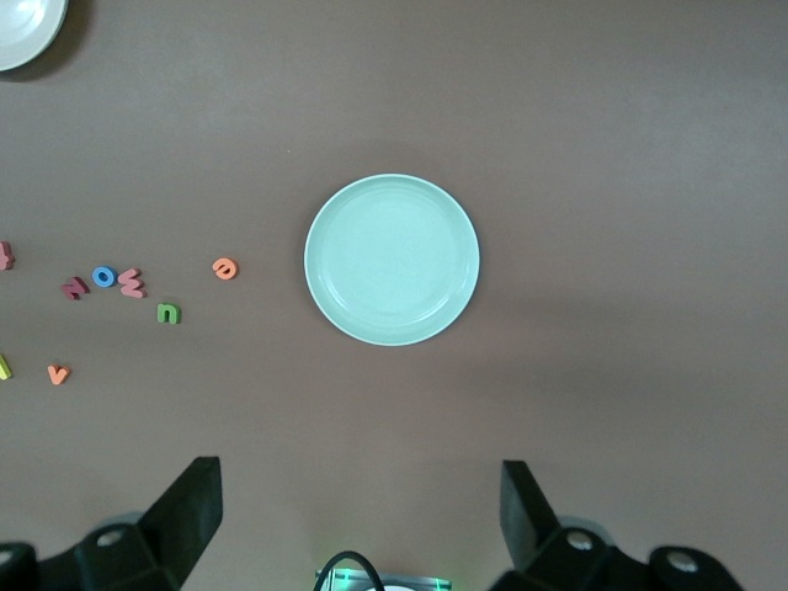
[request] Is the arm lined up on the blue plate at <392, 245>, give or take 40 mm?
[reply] nope
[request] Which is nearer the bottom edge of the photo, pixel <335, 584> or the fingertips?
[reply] Pixel <335, 584>.
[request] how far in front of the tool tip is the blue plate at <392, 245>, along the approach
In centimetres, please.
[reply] 40.5 cm forward.
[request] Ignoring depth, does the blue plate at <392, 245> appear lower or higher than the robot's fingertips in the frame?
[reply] Higher.
